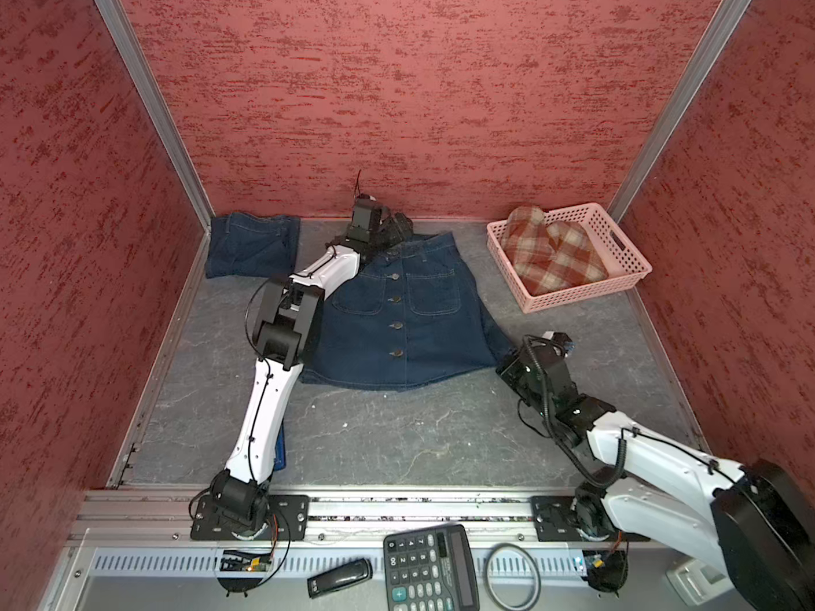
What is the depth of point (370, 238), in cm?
89.3
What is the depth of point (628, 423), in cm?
58.8
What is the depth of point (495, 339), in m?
0.951
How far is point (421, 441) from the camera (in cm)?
84.5
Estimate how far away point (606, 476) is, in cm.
67.6
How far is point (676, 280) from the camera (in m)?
0.996
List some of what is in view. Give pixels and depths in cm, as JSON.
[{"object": "red cloth in basket", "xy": [544, 256], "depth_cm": 107.1}]
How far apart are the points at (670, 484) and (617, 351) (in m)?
0.504
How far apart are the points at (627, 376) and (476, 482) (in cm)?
42.5
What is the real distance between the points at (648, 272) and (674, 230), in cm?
11.6
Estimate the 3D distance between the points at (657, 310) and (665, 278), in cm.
9.1
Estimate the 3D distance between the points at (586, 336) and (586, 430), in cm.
45.2
